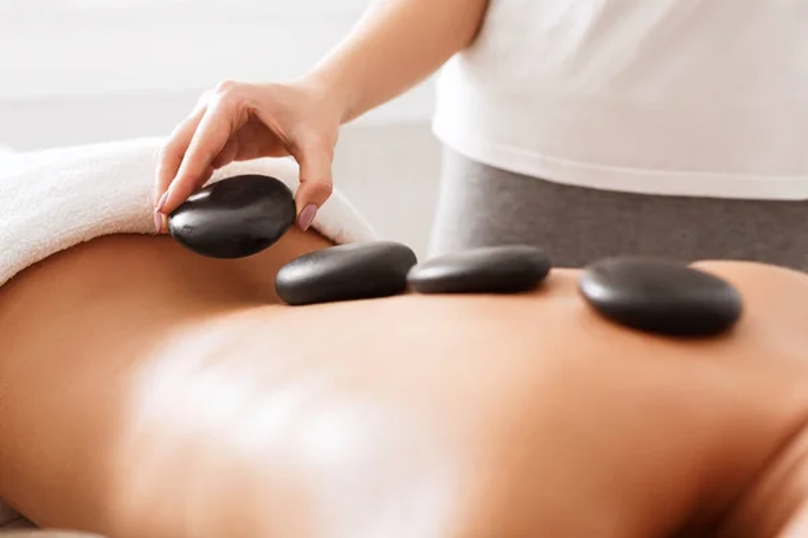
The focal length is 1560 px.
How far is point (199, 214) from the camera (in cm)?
88.1
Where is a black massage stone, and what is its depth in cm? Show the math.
Position in the image: (660, 296)
Edge pixels: (579, 281), (739, 312)
Size in the image = √((739 - 579)² + (312 - 281)²) = 163 px
True size ≈ 7.7 cm
Depth = focal length · true size / size in the image = 1560 · 7.7 / 163 = 73.7 cm
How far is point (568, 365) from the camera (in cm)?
70.4
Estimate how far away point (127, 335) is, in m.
0.858
